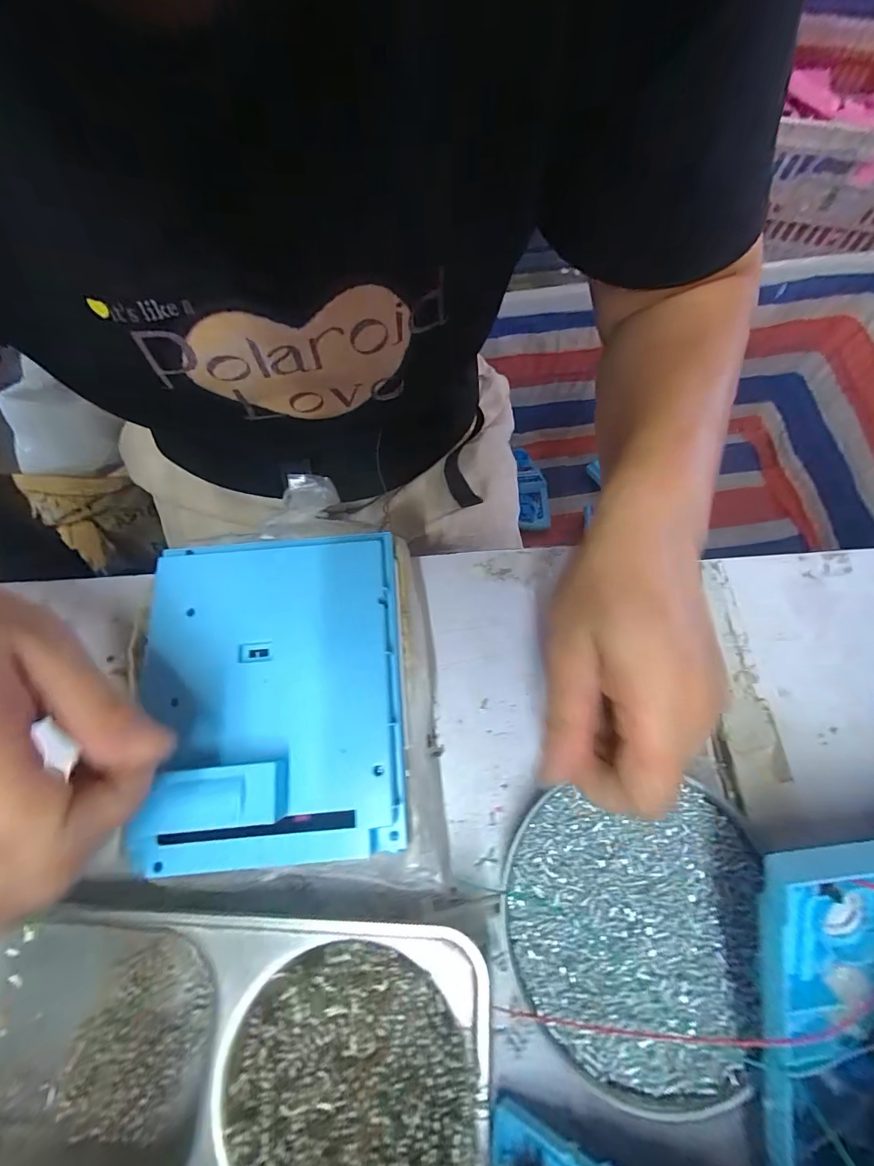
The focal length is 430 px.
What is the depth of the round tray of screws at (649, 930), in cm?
21.5
